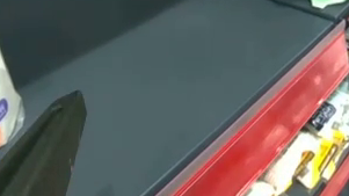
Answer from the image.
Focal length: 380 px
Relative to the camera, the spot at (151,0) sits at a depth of 401 mm.
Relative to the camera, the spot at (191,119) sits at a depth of 256 mm.
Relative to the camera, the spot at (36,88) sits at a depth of 298 mm.
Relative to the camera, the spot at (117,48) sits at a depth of 335 mm.
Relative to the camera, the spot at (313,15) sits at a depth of 357 mm.
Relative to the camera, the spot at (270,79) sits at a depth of 284 mm.
